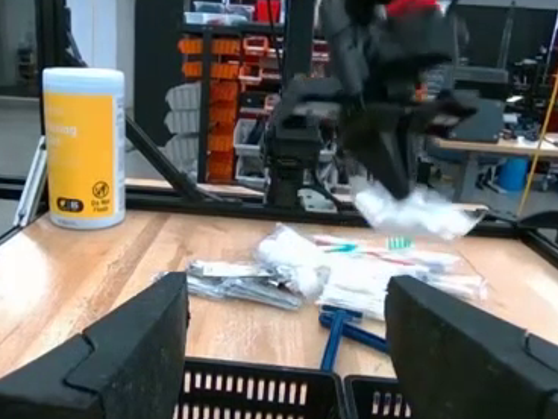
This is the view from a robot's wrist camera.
**Question:** How far is the spot at pixel column 65, row 313 from where the picture was taken? [inches] Number only.
**Answer:** 17.7

**Question:** Work out how far the spot at pixel column 495, row 144 is from the camera's viewpoint. [inches] Number only.
**Answer:** 89.0

**Question:** Guess how far the spot at pixel column 214, row 313 is from the lens. [inches] Number only.
**Answer:** 18.9

**Question:** Tell me whether the spot at pixel column 185, row 236 is closer to the camera than the spot at pixel column 537, row 330. Reply YES or NO.
**Answer:** NO

**Question:** Compute the norm of the vector from the spot at pixel column 537, row 330 to the spot at pixel column 466, row 176. [inches] Number only.
**Answer:** 89.7

